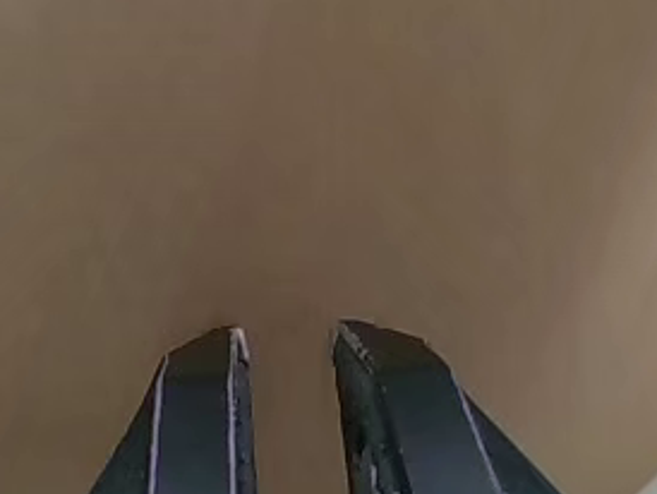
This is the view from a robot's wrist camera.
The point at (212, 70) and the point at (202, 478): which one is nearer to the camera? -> the point at (202, 478)
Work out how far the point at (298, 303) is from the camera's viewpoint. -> 10.4 centimeters
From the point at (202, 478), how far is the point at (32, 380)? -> 3.3 centimeters
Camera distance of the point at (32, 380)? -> 9.6 centimeters
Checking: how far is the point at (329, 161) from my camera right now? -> 10.2 centimeters
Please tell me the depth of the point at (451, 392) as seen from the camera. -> 8.1 centimeters
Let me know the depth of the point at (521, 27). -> 11.5 centimeters
